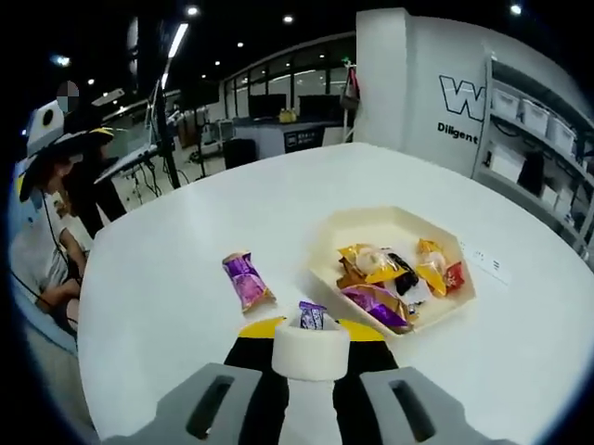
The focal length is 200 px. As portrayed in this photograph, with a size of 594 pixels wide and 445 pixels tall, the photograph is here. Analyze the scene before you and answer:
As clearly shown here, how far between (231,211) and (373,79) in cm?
247.4

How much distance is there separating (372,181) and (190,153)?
15.426 feet

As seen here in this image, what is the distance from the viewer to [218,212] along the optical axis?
350 millimetres

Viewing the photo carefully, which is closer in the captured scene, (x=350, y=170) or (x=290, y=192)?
(x=290, y=192)

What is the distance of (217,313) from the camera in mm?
181

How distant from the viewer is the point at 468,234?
0.961ft

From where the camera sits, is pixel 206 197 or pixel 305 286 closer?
pixel 305 286

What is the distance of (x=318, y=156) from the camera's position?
66.8 cm

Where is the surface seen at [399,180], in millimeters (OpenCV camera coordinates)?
(258, -143, 496)

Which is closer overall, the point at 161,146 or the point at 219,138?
the point at 161,146

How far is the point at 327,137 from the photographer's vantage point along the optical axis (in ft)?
7.263

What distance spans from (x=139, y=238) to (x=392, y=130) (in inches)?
96.76

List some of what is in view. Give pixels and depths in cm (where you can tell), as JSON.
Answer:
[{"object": "purple candy", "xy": [312, 315]}, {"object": "tray", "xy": [368, 225], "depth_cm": 29.7}]

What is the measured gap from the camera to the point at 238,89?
4.335 metres

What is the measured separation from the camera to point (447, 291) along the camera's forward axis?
180mm

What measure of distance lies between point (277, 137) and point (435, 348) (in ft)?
7.323

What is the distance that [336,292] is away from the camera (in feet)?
0.569

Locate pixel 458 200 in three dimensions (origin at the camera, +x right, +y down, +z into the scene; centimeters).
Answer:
(40.6, -8.2, 41.2)
